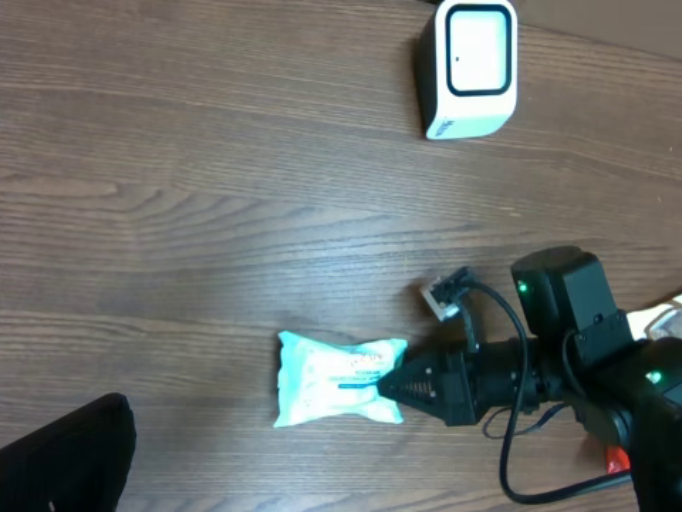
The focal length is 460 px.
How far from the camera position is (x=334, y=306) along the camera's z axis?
0.471 metres

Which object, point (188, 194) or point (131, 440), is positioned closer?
point (131, 440)

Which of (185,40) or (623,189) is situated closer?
(185,40)

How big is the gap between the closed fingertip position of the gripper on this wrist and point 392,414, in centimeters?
38.8

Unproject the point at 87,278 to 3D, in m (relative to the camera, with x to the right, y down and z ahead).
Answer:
(-0.231, 0.020, 0.435)

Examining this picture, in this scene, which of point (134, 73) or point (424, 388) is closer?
point (424, 388)

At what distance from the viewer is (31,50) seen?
17.66 inches

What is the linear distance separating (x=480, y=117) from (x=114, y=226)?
372 millimetres

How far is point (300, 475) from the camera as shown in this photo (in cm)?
44.8

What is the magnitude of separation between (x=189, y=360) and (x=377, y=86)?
1.126 feet

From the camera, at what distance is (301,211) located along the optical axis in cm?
47.6

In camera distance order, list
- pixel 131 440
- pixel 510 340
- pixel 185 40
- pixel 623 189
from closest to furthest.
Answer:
1. pixel 131 440
2. pixel 510 340
3. pixel 185 40
4. pixel 623 189

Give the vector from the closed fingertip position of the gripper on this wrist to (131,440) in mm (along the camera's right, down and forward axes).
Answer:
(-50, 5, 6)

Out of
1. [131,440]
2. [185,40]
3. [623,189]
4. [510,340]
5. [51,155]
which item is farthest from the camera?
[623,189]

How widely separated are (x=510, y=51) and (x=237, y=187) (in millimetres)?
304

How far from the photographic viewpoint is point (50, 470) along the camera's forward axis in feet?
0.254

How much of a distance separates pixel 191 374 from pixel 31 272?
16.7 centimetres

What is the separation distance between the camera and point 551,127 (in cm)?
53.8

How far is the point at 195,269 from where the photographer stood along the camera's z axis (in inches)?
17.78

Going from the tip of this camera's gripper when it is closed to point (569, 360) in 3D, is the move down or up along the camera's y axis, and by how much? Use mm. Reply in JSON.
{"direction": "down", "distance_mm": 45}

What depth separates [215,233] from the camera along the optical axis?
45.9 centimetres

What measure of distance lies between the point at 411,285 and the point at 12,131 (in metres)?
0.404

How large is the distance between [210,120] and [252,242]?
0.129 metres

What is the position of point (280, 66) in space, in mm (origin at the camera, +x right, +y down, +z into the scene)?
(-62, -199, 488)

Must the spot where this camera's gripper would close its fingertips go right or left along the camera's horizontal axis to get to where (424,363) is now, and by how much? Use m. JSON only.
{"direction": "right", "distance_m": 0.070}

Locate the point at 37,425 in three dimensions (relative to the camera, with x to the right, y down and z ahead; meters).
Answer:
(-0.263, 0.148, 0.416)

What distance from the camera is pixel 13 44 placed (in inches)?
17.58
